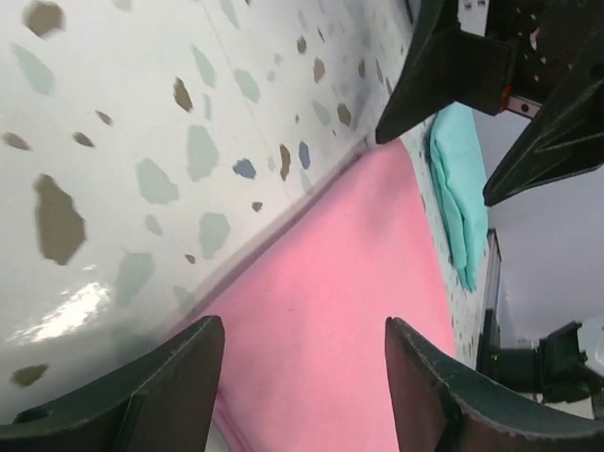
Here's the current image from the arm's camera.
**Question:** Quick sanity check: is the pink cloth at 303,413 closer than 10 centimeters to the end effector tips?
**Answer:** Yep.

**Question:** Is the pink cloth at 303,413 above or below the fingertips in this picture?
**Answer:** Below.

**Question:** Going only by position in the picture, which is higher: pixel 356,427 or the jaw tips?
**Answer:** The jaw tips.

